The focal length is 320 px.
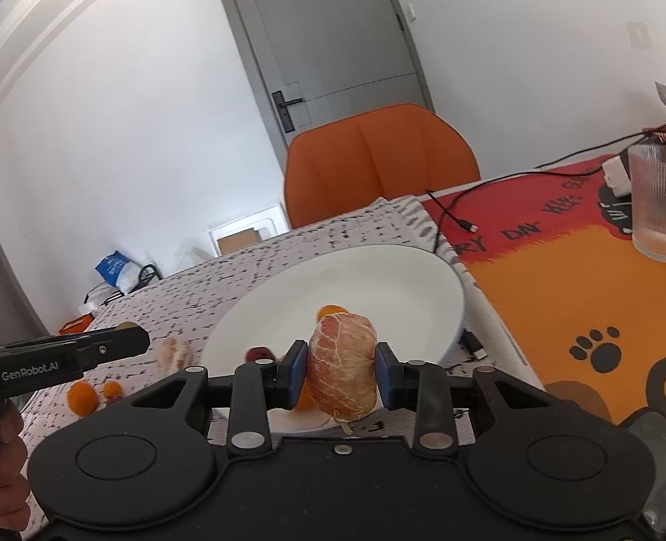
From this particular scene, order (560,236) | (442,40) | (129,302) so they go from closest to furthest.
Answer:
1. (560,236)
2. (129,302)
3. (442,40)

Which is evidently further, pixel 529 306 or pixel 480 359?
pixel 529 306

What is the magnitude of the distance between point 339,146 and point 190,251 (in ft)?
4.48

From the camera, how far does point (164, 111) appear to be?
4.835 feet

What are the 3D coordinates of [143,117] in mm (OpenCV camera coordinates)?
(-1114, -888, 1477)

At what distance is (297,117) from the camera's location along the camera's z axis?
1.53m

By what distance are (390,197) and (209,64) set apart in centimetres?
138.1

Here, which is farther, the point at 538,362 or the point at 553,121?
the point at 553,121

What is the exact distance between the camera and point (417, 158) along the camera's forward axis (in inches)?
29.35

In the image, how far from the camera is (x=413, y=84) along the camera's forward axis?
1471mm

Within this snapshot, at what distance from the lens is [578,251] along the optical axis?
24.9 cm

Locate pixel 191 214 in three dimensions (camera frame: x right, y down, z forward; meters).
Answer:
(-0.840, -0.333, 1.754)

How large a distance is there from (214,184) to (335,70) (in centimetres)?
90.7

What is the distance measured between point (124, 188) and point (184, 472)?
212.5cm

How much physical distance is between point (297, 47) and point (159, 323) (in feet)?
5.12

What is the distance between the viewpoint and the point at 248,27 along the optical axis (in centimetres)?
128.9

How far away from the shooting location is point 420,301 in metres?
0.24

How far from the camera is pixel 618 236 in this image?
0.784ft

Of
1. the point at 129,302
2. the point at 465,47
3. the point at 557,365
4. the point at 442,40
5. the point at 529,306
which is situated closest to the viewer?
the point at 557,365

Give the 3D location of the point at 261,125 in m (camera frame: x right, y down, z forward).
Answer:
(-0.387, -0.770, 1.558)

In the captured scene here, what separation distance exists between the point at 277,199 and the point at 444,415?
1.76 m

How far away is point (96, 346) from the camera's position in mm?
138
